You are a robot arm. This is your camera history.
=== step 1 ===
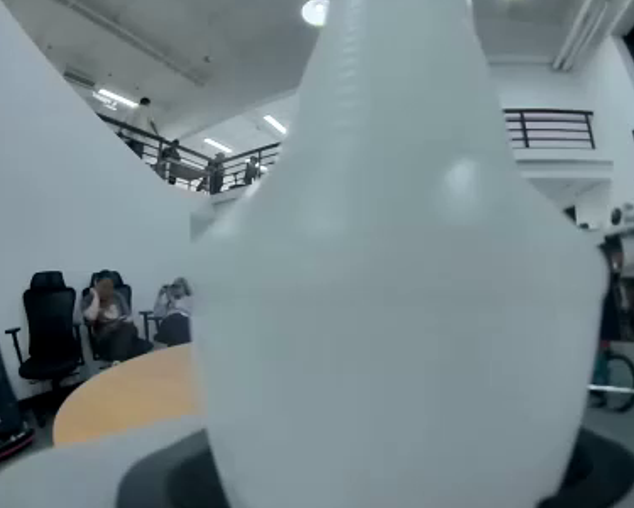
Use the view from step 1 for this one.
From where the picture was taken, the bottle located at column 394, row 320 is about 0.2 ft away.
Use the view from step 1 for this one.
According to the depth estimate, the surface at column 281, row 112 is 18.9 ft from the camera.
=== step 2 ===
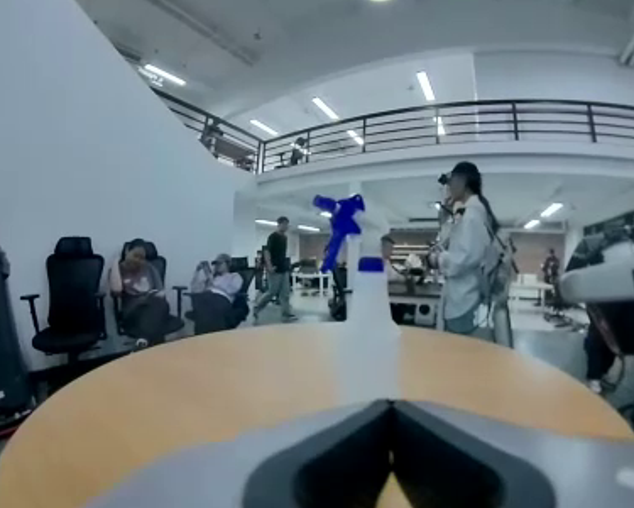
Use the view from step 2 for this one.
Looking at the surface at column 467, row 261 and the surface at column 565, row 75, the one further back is the surface at column 565, row 75.
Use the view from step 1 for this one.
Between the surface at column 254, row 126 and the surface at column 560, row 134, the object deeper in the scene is the surface at column 254, row 126.
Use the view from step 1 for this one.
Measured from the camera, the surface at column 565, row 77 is 8.1 ft away.
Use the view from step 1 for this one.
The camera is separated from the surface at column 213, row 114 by 16.4 ft.
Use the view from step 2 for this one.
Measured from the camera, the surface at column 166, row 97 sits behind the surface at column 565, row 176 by 3.3 ft.
